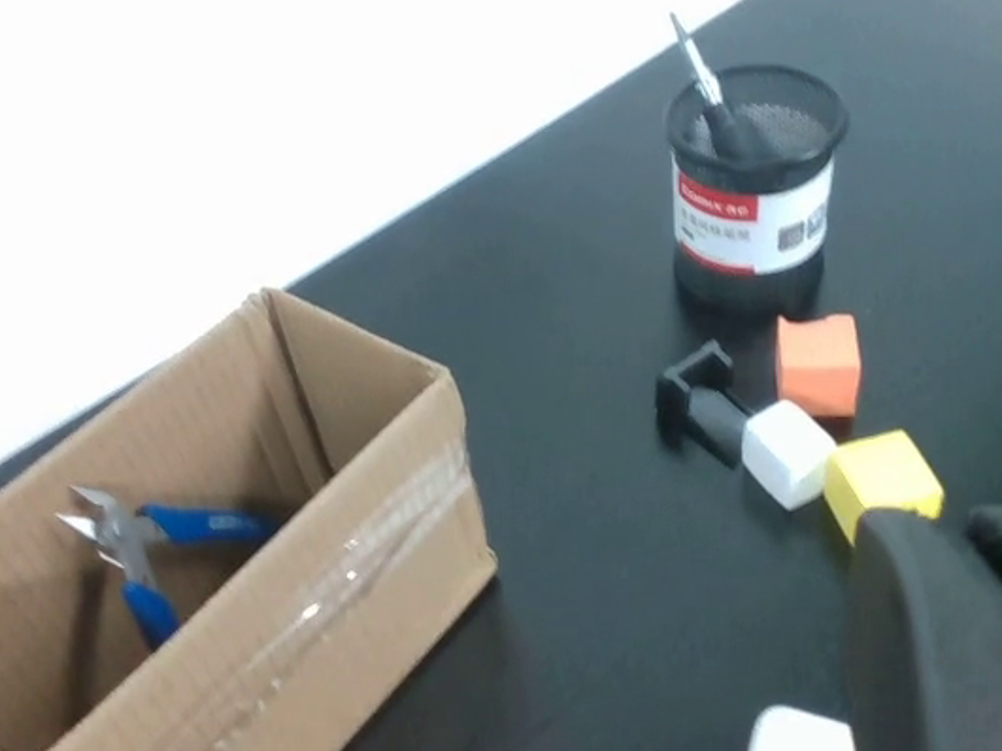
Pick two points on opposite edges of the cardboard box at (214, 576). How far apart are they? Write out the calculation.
True size ≈ 16.2 cm
Edges: (92, 421), (346, 742)
Size in the image = √((346 − 92)² + (742 − 421)²) = 409 px
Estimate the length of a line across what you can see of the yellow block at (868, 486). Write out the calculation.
True size ≈ 4.5 cm
Edges: (828, 498), (929, 469)
Size in the image = √((929 − 828)² + (498 − 469)²) = 105 px
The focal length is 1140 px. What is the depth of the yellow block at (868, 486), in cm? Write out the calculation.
Distance from the camera = focal length × true size ÷ size in the image = 1140 × 4.5 ÷ 105 = 48.9 cm
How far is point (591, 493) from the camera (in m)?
0.55
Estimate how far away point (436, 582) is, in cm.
47.3
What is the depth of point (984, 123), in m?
0.68
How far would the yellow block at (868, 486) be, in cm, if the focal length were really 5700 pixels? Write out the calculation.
Distance from the camera = focal length × true size ÷ size in the image = 5700 × 4.5 ÷ 105 = 244.3 cm
